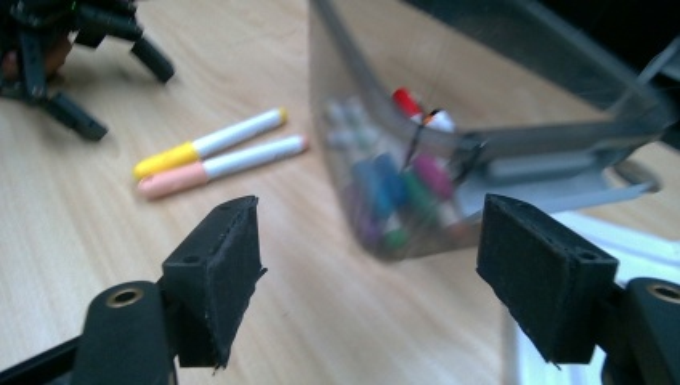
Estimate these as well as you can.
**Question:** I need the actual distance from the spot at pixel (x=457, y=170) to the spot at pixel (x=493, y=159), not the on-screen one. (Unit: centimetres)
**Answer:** It's about 1.7 cm.

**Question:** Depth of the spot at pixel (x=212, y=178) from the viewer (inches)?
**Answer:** 10.3 in, roughly.

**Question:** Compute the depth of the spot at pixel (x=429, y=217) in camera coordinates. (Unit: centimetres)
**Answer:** I'd say 19.1 cm.

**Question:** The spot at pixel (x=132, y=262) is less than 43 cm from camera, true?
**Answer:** yes

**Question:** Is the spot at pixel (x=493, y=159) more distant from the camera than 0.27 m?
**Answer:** no

